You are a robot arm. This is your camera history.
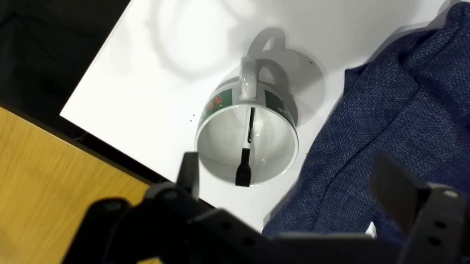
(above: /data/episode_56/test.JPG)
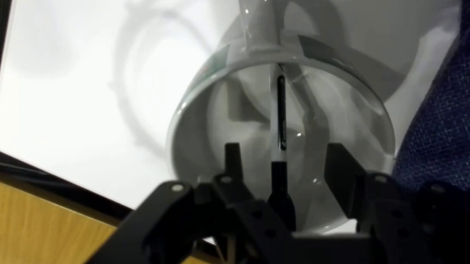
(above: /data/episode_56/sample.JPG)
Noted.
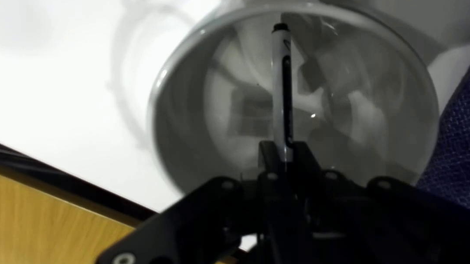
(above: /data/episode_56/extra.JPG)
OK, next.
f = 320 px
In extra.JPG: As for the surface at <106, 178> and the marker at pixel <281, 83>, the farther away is the surface at <106, 178>.
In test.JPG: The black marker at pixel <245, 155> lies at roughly 42 cm from the camera.
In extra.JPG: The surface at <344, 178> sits 13 cm from the camera.
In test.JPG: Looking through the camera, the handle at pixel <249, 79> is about 35 cm away.
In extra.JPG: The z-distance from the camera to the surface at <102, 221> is 29 cm.
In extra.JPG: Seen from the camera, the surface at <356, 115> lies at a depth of 21 cm.
